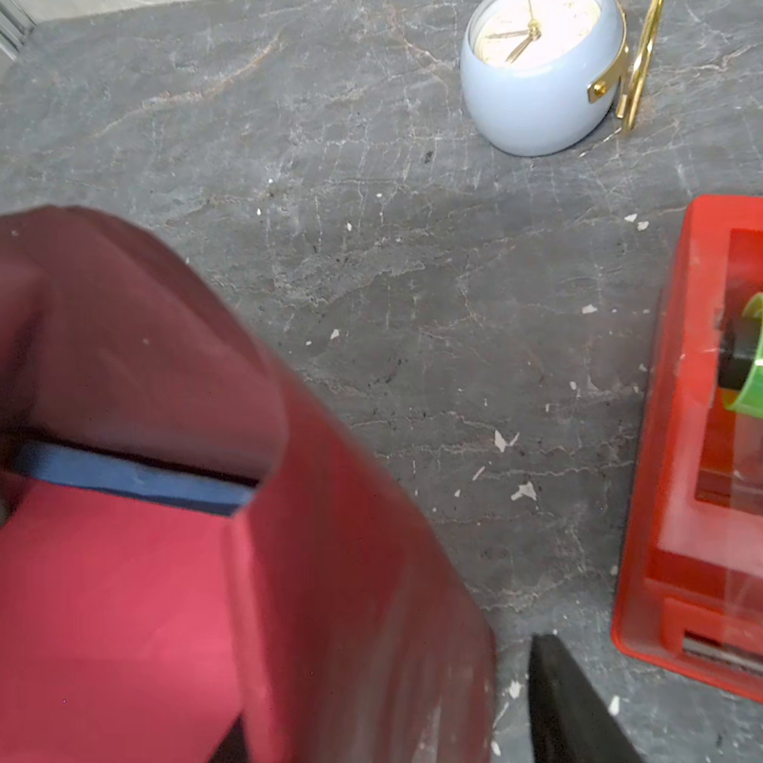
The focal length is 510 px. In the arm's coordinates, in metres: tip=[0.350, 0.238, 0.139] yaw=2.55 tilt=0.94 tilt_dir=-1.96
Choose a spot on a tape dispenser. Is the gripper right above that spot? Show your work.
Tape dispenser: pixel (755, 462)
Going straight down, the gripper lands at: (508, 639)
Gap right in the image ≈ 0.084 m
Gap up in the image ≈ 0.046 m
Image right, in the arm's axes = (cos(yaw), sin(yaw)) = (cos(2.55), sin(2.55)) = (-0.830, 0.558)
Image up, in the arm's axes = (-sin(yaw), cos(yaw)) = (-0.558, -0.830)
Move = gap right × image right + gap up × image up = 0.084 × (-0.830, 0.558) + 0.046 × (-0.558, -0.830) = (-0.095, 0.009) m
Target = tip + move = (0.350, 0.238) + (-0.095, 0.009) = (0.255, 0.247) m
Length of the move = √((-0.095)² + 0.009²) = 0.095 m
Lined up (within 0.02 m)? 0.095 ≥ 0.02, so no
